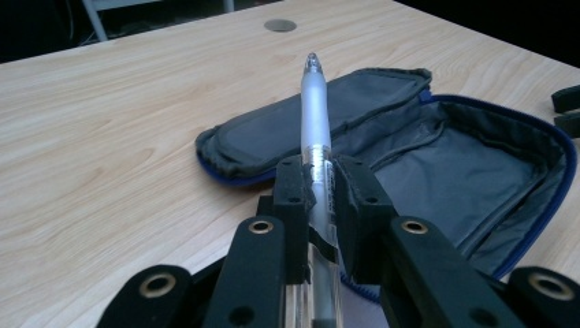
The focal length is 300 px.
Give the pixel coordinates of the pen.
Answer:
[315,112]

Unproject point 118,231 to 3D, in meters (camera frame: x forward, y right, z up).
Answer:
(0.202, -0.118, -0.046)

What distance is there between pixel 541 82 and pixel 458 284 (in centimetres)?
44.0

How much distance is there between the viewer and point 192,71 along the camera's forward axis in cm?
35.4

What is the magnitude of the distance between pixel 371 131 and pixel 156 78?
0.823 feet

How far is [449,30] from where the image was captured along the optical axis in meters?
0.468

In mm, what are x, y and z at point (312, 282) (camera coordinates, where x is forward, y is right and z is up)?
(83, 6, -33)

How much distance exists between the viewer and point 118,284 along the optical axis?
178 mm

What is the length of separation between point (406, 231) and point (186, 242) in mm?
166

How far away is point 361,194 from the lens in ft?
0.261

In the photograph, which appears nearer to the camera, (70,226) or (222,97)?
(70,226)

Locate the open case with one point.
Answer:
[439, 164]

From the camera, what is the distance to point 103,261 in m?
0.187

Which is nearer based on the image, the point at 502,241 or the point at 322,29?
the point at 502,241

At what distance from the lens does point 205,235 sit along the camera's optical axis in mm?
203

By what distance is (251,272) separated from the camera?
57 mm

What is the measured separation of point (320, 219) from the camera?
9.2 centimetres

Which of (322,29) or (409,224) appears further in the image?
(322,29)

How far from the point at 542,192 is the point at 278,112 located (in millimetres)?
208
